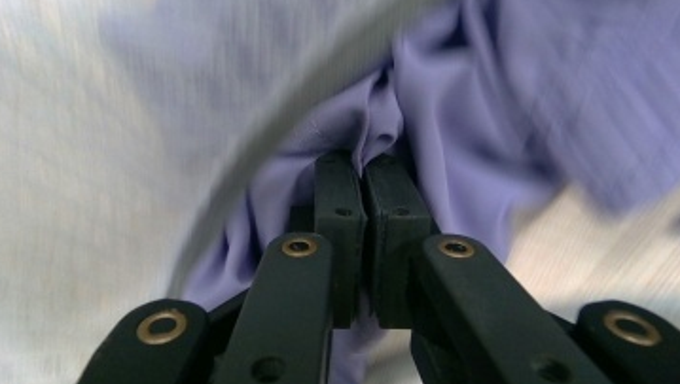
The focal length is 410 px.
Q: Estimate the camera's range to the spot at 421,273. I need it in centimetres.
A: 7.2 centimetres
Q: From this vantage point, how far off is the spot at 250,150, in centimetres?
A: 10.4 centimetres
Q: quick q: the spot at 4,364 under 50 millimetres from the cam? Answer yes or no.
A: no
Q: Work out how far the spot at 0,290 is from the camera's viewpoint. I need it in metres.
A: 0.117 metres
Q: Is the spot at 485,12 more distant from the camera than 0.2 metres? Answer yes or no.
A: no
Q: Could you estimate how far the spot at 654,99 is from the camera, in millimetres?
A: 110 millimetres
